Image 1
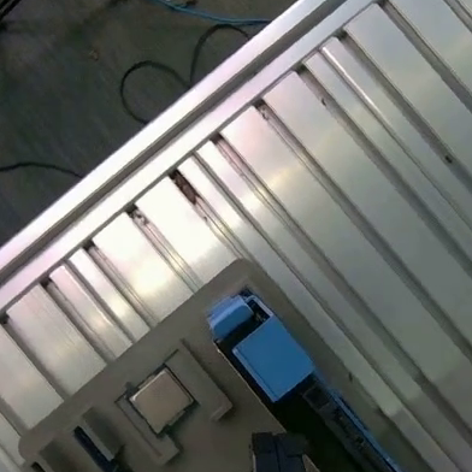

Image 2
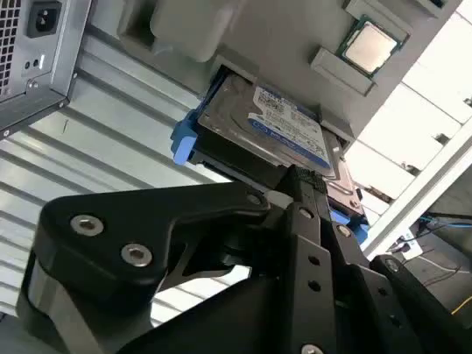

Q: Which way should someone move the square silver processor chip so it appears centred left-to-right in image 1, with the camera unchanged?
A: Right
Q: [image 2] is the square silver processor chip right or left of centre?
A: Right
